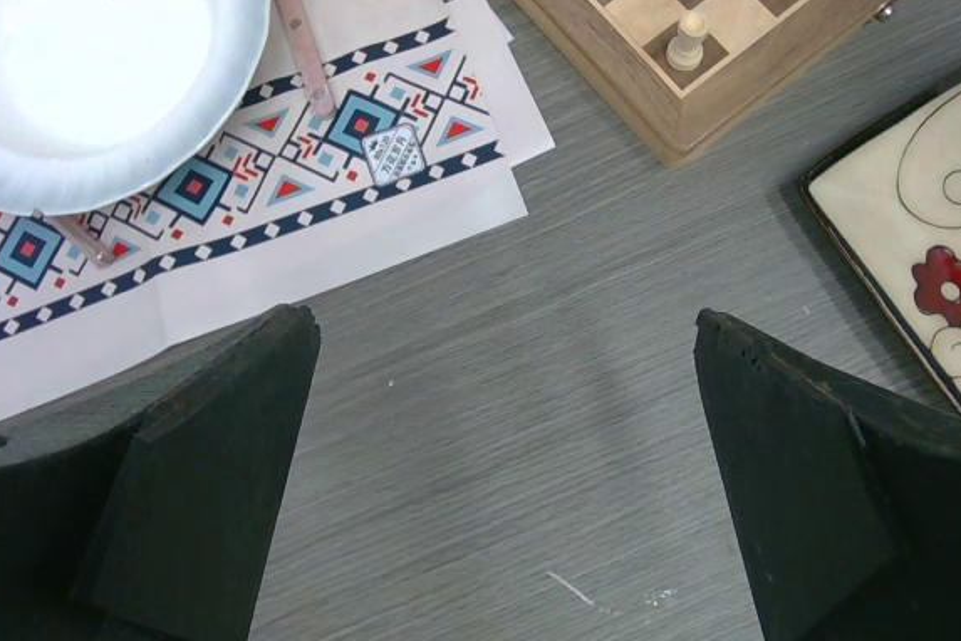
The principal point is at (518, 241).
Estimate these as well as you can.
Please determine the vector pointing from the gripper's fingertips to the pale pawn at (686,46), with components in mm along the camera axes (x right, y down, z forward).
=> (82, -109, 155)
